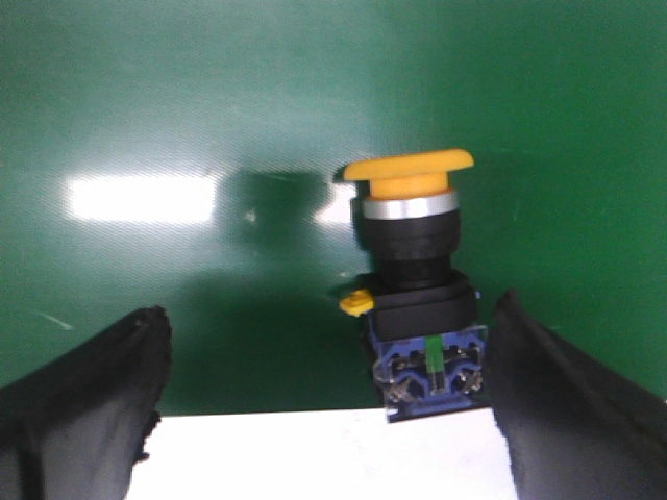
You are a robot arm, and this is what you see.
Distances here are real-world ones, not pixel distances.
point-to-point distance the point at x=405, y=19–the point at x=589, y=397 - 13.8 centimeters
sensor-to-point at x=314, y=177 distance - 17.5 centimeters
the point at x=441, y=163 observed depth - 15.6 centimeters
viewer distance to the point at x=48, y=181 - 16.8 centimeters
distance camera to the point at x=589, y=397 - 7.8 centimeters
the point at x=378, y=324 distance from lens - 15.8 centimeters
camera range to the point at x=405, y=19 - 17.5 centimeters
